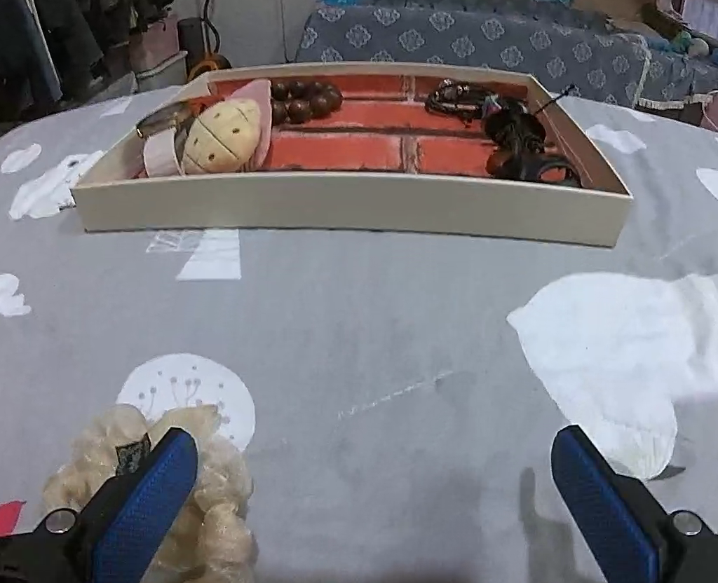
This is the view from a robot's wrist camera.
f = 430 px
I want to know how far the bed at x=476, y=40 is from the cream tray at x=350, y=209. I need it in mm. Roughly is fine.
approximately 1398 mm
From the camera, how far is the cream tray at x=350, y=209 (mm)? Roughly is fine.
approximately 221 mm
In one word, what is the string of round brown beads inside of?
Box
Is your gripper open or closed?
My gripper is open, with its two fingers spread wide apart.
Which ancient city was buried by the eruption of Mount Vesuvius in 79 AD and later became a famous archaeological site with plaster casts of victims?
The city was Pompeii, in what is now Italy.
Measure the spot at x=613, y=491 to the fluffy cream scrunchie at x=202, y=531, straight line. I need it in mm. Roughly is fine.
approximately 101 mm
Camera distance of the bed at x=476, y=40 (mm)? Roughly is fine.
approximately 1276 mm
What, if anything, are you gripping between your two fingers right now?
Nothing between the fingers
